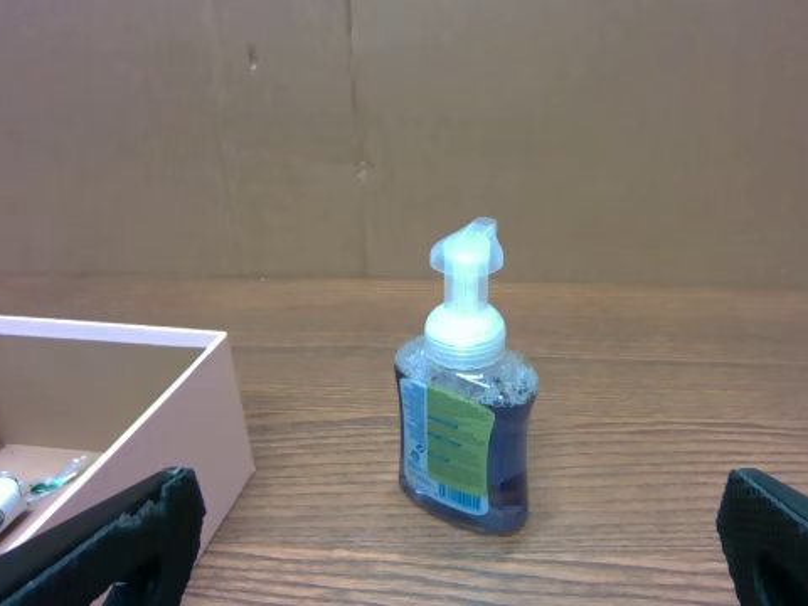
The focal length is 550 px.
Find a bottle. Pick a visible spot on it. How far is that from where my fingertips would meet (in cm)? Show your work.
Where the fingertips would meet: pixel (451, 501), depth ≈ 9.5 cm
Bottle: pixel (467, 381), depth ≈ 27.6 cm
Forward = object depth - fingertip depth = 27.6 - 9.5 = 18.1 cm
Right of the fingertips ≈ 0.7 cm
Down from the fingertips ≈ 0.6 cm
Straight-line distance = sqrt(forward^2 + right^2 + down^2) = sqrt(18.1^2 + 0.7^2 + 0.6^2) = 18.1 cm
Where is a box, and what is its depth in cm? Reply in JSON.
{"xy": [44, 389], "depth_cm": 34.6}
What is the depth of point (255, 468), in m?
0.356
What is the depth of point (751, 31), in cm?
51.3
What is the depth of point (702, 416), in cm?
41.1
